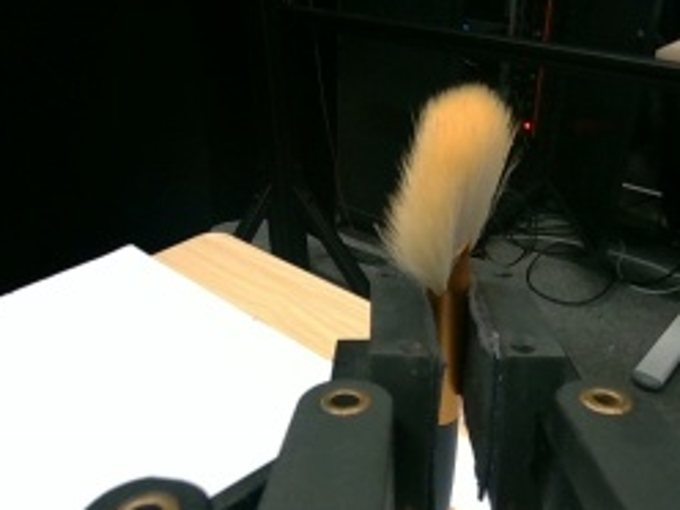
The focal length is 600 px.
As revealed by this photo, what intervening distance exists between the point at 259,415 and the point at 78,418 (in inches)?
4.91

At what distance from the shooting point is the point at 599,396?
7.0 centimetres

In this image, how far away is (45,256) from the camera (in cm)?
127.7

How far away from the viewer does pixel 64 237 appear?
1.298 meters

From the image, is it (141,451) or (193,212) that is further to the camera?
(193,212)

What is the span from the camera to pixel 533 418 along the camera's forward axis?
0.076 meters

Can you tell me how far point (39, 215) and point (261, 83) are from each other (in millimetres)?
561

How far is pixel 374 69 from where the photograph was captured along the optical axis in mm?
1567

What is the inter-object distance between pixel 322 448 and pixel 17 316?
54.3 cm

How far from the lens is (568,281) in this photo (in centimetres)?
169.2

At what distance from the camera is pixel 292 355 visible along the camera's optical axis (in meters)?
0.469

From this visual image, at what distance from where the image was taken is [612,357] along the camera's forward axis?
1.394 metres

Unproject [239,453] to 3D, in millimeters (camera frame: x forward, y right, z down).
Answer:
(387, -64, 128)

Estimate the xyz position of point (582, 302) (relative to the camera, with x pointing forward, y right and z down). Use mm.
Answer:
(1592, 671, 132)

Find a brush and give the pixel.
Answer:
[445, 193]

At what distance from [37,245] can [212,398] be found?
0.982 m

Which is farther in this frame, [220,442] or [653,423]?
[220,442]

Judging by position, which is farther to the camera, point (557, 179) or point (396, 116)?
point (557, 179)
